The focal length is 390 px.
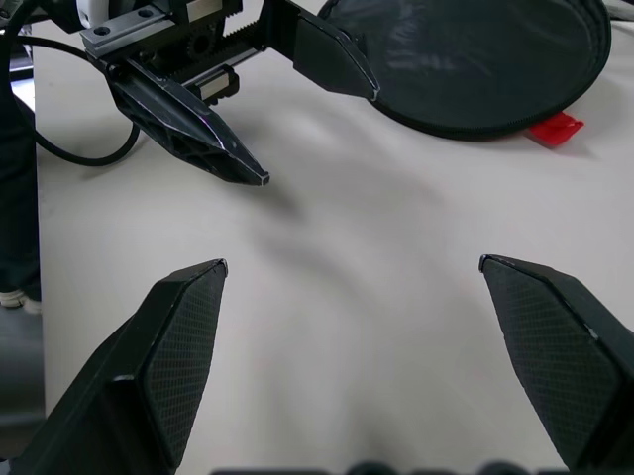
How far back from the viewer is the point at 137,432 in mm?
63

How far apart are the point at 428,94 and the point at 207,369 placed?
0.250 metres

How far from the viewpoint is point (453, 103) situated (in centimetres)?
26.8

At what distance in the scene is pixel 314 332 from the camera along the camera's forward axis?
0.550 ft

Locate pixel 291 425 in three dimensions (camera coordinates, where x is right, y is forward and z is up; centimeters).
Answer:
(-0.7, 14.4, -6.9)

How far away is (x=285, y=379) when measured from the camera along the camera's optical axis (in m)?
0.154

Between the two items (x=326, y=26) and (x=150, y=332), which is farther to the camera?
(x=326, y=26)

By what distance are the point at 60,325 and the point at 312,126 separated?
0.618ft

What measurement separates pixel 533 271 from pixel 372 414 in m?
0.089

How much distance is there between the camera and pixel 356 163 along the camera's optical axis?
0.801 feet

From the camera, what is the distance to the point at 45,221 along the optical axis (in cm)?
21.4

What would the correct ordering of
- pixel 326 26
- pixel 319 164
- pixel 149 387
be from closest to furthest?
pixel 149 387
pixel 326 26
pixel 319 164

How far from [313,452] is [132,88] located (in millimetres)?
150

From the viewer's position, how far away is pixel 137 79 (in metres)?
0.149

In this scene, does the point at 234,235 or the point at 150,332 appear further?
the point at 234,235

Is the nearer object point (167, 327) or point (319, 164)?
point (167, 327)

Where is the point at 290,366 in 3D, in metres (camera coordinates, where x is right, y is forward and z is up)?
(-0.009, 0.158, -0.052)

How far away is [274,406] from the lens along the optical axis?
0.484 ft

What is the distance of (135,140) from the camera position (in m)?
0.251

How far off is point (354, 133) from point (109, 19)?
0.154 meters

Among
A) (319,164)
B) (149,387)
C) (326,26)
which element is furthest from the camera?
(319,164)

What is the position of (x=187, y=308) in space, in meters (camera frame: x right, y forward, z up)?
(-0.025, 0.077, -0.014)
